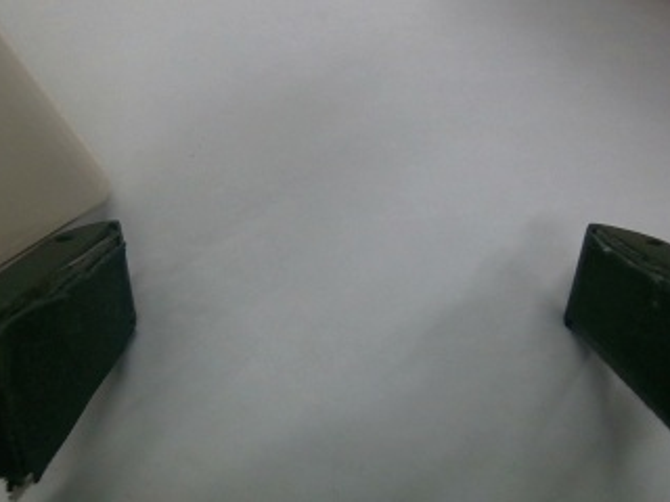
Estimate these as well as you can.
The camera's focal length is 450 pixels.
[request] Which one is closer to the lens, the spot at <591, 128> or the spot at <26, 247>, in this image? Return JSON.
[reply] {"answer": "spot at <26, 247>"}
[request] Find the distance between the spot at <549, 120> and the spot at <302, 398>. Measure in cm. Return JSON.
[reply] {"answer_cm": 9.3}
[request] For this image, determine the depth of the spot at <70, 321>. Measure in cm. Return JSON.
[reply] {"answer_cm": 6.4}
[request] how far away is the spot at <302, 398> from the camera in this shot
Measure in cm. Return JSON.
[reply] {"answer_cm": 8.7}
[request] Estimate the camera's range to the spot at <78, 354>. Measure in cm. Return JSON.
[reply] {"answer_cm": 6.6}
[request] In the actual world, the spot at <70, 321> is how far from the spot at <170, 417>? Measure in cm. Return JSON.
[reply] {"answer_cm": 2.9}
